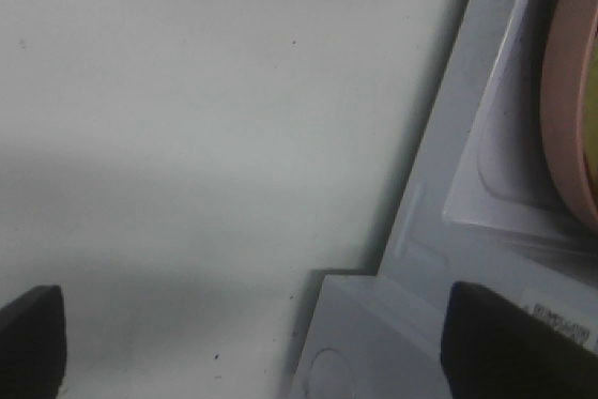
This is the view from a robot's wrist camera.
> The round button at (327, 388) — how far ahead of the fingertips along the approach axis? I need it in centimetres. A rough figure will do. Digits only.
11
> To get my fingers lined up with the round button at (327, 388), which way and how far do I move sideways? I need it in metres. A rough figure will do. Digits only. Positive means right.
+0.04
